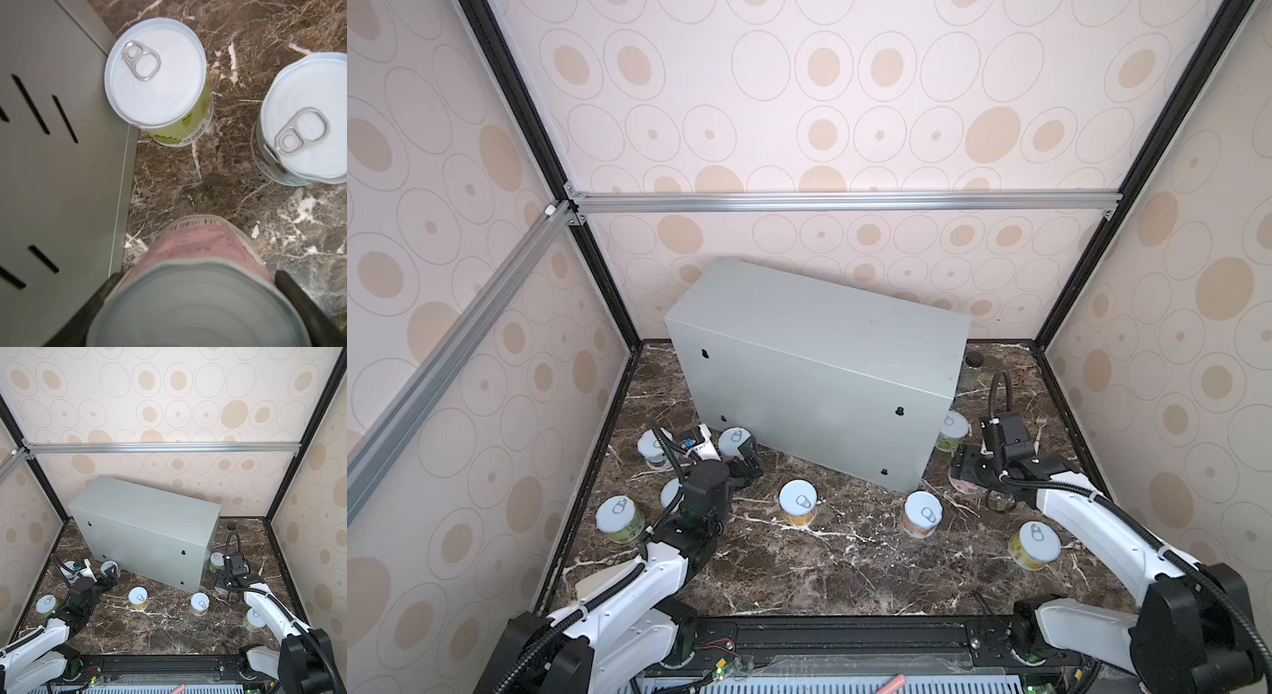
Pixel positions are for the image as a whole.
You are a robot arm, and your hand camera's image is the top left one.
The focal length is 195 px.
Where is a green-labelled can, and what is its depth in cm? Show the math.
Location: (159, 74)
Opposite edges: (105, 93), (206, 75)
Size in pixels = sqrt((206 - 105)**2 + (93 - 75)**2) = 103 px
True size ~ 7.3 cm
Distance from the camera = focal length * true size / size in pixels = 195 * 7.3 / 103 = 13.8 cm
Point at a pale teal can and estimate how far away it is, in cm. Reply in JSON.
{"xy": [325, 120], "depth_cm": 11.6}
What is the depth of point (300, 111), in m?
0.119
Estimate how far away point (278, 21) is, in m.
0.187
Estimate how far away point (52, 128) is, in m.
0.109
